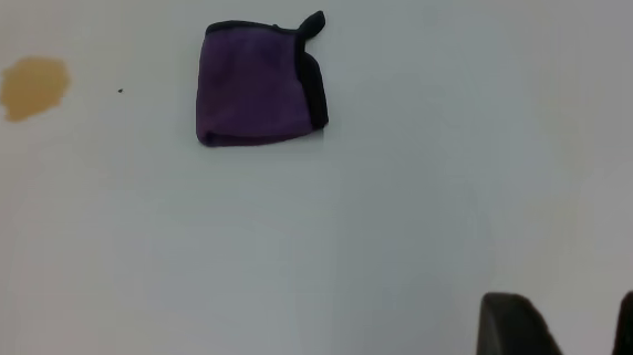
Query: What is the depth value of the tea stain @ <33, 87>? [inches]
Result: 23 in
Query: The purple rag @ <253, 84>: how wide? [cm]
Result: 11 cm
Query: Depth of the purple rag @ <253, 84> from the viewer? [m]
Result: 0.58 m
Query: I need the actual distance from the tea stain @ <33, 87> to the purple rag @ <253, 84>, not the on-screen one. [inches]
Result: 8 in
